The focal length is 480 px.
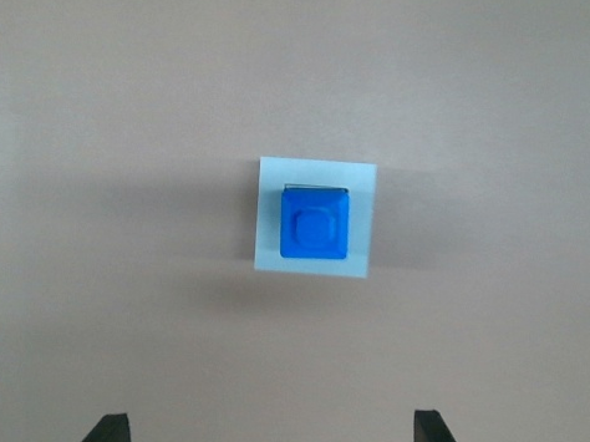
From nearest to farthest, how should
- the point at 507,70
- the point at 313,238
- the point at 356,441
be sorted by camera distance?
1. the point at 313,238
2. the point at 507,70
3. the point at 356,441

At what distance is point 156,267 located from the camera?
0.477m

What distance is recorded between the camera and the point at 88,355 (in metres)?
0.486

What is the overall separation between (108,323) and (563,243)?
0.459 meters

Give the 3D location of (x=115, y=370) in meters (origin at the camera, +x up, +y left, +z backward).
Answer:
(-0.153, 0.184, -0.486)

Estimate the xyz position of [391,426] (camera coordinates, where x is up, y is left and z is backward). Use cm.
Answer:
(-21.1, -9.9, -48.0)

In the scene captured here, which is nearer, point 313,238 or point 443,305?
point 313,238

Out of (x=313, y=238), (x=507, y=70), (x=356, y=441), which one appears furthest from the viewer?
(x=356, y=441)

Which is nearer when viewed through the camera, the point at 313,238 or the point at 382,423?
the point at 313,238

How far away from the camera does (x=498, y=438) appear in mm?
477

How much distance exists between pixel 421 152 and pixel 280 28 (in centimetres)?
17.7

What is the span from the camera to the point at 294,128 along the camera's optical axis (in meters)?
0.463

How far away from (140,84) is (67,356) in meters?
0.283

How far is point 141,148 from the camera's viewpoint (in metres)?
0.470

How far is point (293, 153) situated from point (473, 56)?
19.3cm

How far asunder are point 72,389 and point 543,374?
481 mm

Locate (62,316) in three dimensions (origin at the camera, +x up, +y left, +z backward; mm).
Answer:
(-97, 234, -484)

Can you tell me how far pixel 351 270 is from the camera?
396 mm

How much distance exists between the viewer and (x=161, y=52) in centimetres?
46.3

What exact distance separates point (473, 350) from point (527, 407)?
0.084m

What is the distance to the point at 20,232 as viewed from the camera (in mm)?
479

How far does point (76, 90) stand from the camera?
46.8 cm
